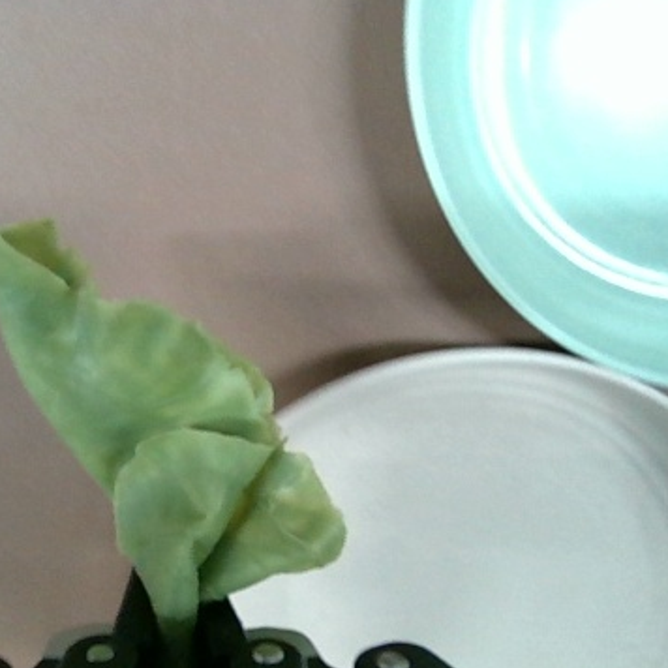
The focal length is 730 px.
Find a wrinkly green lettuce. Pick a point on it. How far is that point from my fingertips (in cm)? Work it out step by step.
Where the fingertips would meet: at (181, 620), depth ≈ 16.4 cm
Wrinkly green lettuce: at (136, 394), depth ≈ 12.9 cm
Ahead = object depth - fingertip depth = 12.9 - 16.4 = -3.5 cm
Right of the fingertips ≈ -0.6 cm
Down from the fingertips ≈ -5.4 cm
Total distance = sqrt(ahead^2 + right^2 + down^2) = sqrt((-3.5)^2 + (-0.6)^2 + (-5.4)^2) = 6.5 cm
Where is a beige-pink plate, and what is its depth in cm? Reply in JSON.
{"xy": [561, 561], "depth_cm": 23.5}
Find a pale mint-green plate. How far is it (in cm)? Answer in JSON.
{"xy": [503, 271], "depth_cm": 19.7}
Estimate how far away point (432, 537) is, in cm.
23.5
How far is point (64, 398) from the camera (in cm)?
13.1
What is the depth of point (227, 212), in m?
0.218
